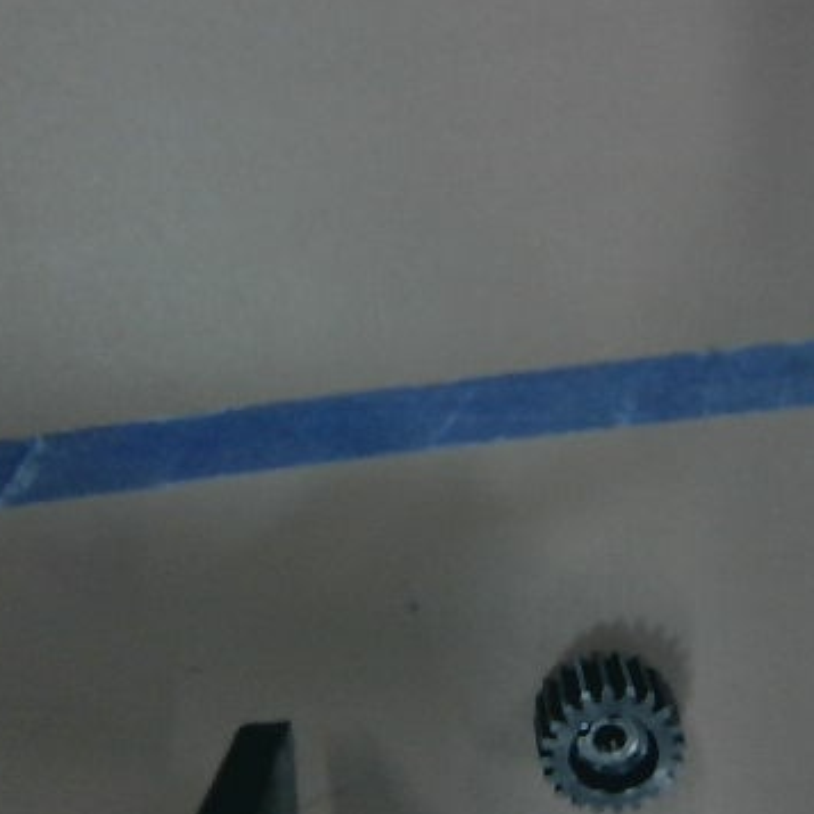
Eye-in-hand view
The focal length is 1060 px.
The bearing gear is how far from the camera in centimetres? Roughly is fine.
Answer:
approx. 16 cm
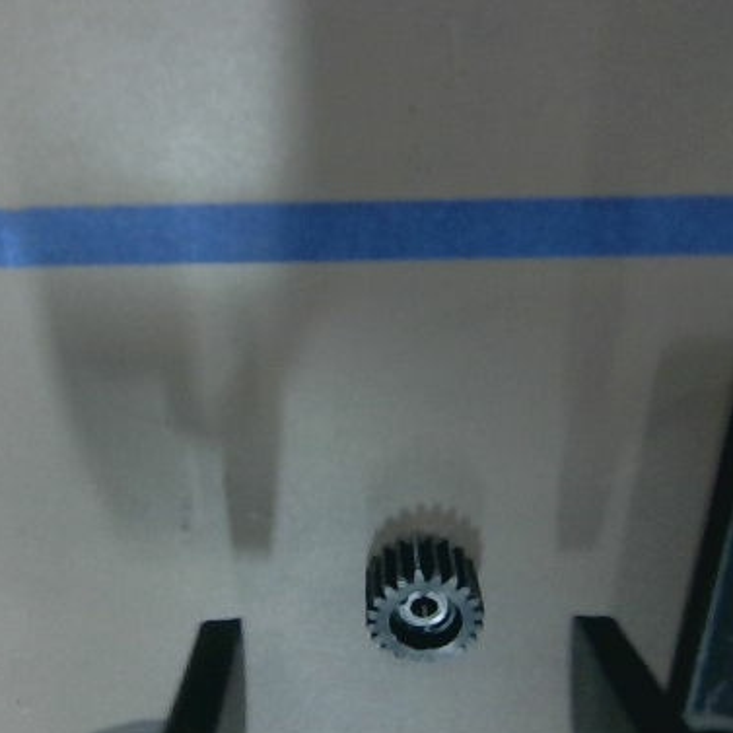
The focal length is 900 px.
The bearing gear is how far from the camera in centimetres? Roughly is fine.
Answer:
approx. 17 cm
